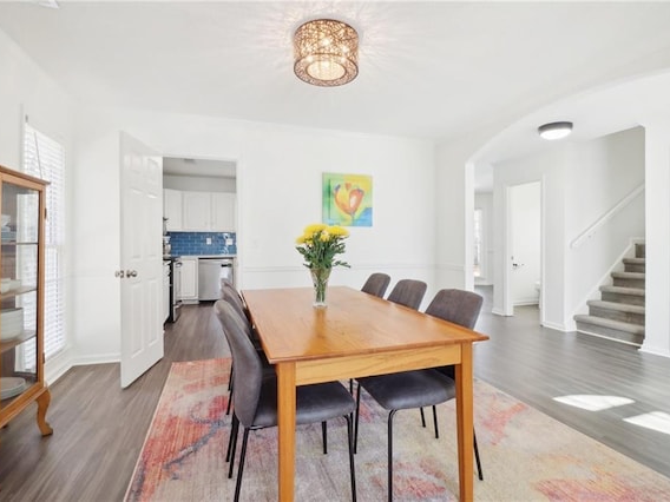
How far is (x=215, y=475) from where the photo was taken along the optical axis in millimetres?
1742

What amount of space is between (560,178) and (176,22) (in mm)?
4786

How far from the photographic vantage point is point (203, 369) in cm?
321

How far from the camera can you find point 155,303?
3.40 m

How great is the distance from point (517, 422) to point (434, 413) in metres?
0.62

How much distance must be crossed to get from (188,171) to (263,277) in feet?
12.4

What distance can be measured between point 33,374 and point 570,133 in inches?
210

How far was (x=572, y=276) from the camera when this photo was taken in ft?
15.2

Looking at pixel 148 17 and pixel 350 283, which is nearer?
pixel 148 17

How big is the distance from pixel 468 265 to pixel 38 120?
440 centimetres

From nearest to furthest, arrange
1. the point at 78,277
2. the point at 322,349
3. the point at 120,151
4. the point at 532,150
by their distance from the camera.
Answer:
the point at 322,349, the point at 120,151, the point at 78,277, the point at 532,150

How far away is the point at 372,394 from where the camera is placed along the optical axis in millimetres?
1704

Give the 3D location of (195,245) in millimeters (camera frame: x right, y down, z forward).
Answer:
(-2858, -110, 7131)

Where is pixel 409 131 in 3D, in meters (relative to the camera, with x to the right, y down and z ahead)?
(0.93, -1.49, 4.27)

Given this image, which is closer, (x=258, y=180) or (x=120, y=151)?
(x=120, y=151)

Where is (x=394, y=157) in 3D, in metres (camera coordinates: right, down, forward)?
(0.80, -1.25, 4.59)

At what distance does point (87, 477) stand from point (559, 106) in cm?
431

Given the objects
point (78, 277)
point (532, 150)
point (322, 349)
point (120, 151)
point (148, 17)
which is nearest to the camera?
point (322, 349)

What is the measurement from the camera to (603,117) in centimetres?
358

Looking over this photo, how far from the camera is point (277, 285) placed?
4.15 metres

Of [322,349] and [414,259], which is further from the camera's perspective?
[414,259]

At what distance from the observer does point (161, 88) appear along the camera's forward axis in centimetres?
306

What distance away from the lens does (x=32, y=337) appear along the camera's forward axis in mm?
2027
